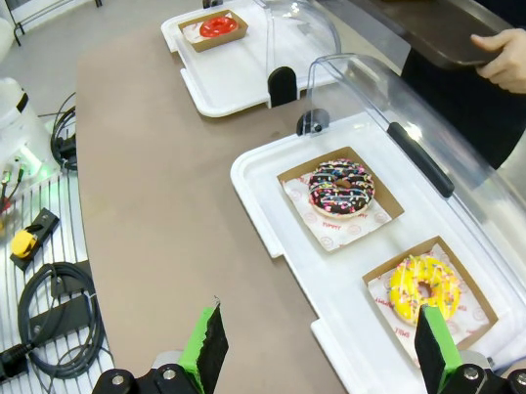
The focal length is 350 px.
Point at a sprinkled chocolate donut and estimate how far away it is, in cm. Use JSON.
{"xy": [339, 185], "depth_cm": 49.3}
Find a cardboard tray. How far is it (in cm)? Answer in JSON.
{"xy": [207, 43], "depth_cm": 70.9}
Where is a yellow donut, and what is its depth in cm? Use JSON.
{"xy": [424, 272], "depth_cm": 42.8}
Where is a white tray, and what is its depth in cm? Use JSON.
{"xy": [383, 382], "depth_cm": 38.5}
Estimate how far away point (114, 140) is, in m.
0.58
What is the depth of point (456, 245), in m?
0.49
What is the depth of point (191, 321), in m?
0.42
